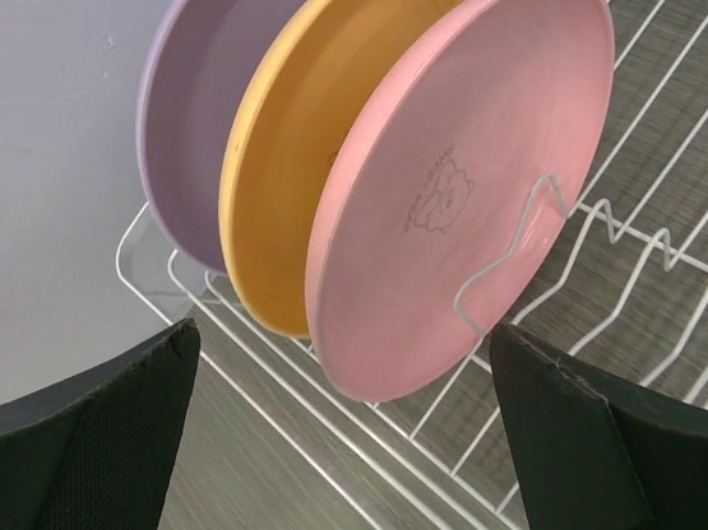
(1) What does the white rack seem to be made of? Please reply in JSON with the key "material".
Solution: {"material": "coated metal wire"}
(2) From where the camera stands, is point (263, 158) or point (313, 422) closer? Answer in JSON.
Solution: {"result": "point (263, 158)"}
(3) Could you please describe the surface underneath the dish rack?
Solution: A grey, wood-grain-like surface
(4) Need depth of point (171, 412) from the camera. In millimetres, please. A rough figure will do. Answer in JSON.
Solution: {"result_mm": 123}
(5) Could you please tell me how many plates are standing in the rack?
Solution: There are three plates in the rack.
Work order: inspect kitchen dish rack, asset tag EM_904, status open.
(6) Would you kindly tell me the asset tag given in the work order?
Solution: EM_904
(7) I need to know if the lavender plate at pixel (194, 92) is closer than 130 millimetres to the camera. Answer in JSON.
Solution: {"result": false}
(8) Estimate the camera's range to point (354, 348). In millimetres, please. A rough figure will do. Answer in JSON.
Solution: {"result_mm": 214}
